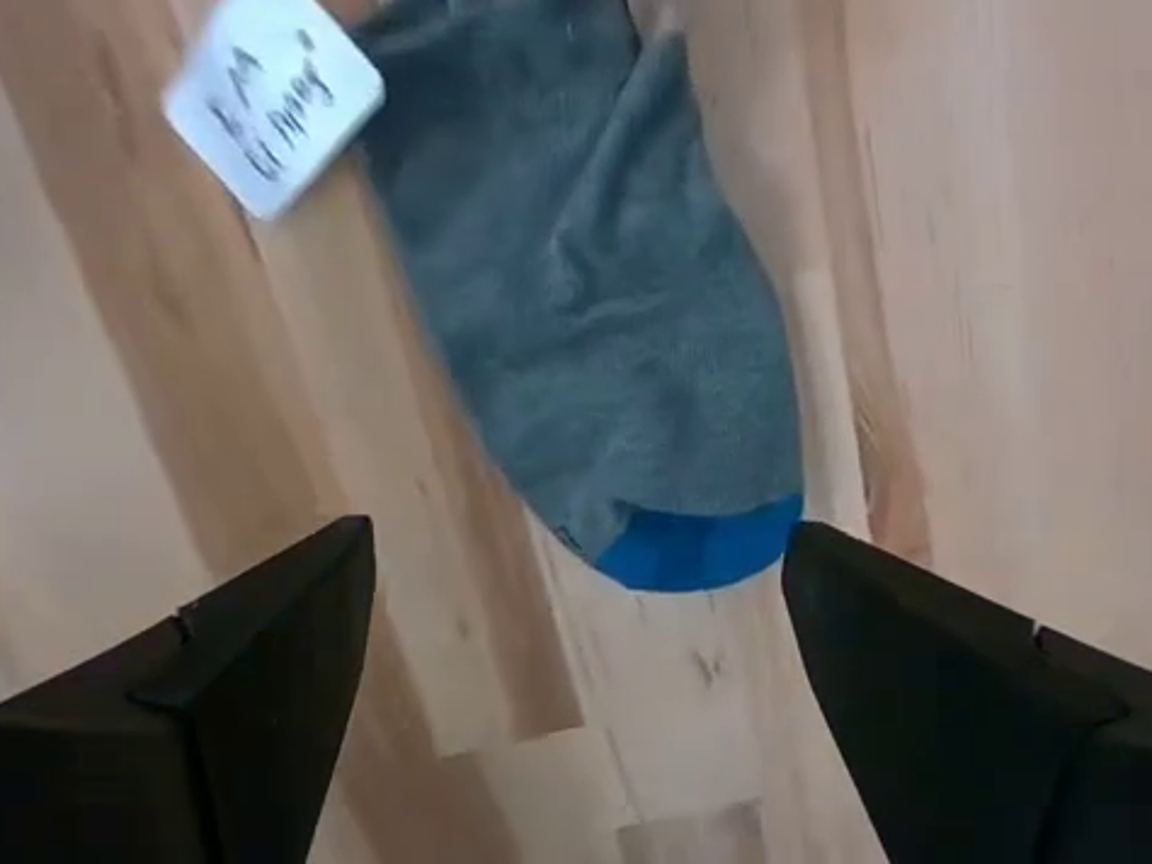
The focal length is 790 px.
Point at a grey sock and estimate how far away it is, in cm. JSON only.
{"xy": [592, 294], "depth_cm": 18.8}
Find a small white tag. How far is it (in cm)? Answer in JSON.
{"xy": [275, 95], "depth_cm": 17.0}
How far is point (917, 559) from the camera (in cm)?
21.7
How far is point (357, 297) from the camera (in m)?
0.197
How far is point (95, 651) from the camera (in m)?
0.226
